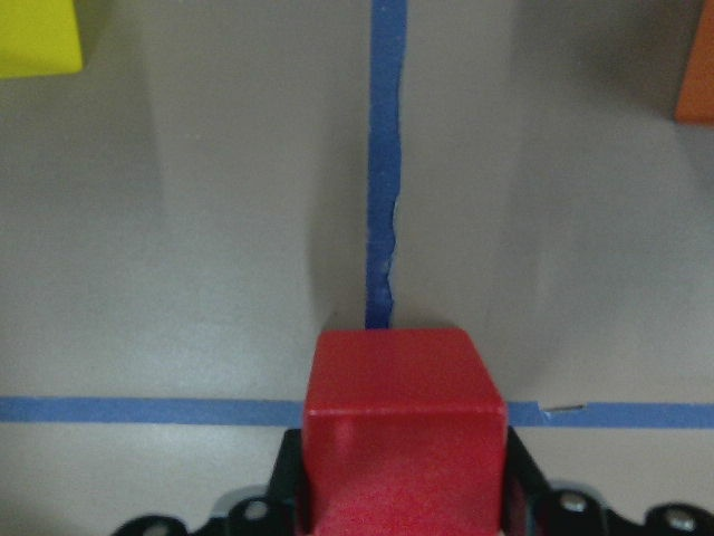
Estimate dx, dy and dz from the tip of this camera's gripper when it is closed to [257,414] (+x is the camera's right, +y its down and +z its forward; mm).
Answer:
(-47, -8, 17)

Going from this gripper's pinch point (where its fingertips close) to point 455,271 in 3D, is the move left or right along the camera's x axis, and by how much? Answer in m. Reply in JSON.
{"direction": "right", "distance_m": 0.018}

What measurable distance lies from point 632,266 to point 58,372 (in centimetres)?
19.0

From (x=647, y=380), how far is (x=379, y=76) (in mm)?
131

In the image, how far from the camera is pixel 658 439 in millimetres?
178

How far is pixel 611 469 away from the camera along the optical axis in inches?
7.16

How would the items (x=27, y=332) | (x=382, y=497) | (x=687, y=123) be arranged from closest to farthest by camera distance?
(x=382, y=497) → (x=687, y=123) → (x=27, y=332)

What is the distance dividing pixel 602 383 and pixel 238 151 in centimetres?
13.9

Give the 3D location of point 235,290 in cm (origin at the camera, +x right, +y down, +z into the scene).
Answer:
(-3.9, 0.7, 16.5)

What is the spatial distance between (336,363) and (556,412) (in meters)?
0.084

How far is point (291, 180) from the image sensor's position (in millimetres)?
155

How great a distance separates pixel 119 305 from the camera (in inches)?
6.57

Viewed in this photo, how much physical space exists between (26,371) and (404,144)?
145mm

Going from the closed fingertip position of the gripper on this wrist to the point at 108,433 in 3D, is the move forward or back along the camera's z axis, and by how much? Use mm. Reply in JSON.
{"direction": "forward", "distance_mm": 20}

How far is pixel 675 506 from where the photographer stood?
0.104 meters

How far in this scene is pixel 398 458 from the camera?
121mm

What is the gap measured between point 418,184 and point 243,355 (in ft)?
0.260

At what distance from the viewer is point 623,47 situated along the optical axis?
5.67 inches

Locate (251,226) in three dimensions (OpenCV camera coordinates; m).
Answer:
(-0.033, -0.013, 0.159)

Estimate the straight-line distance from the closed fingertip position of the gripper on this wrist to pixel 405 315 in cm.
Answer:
4.3

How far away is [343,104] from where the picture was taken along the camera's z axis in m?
0.149

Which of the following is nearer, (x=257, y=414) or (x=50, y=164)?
(x=50, y=164)

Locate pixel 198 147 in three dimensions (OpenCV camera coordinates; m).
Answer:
(-0.047, -0.035, 0.153)

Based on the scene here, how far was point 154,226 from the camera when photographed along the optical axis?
160 mm

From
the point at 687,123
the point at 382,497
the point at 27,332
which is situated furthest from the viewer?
the point at 27,332

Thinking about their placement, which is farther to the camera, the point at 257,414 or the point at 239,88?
the point at 257,414

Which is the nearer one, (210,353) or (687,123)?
(687,123)
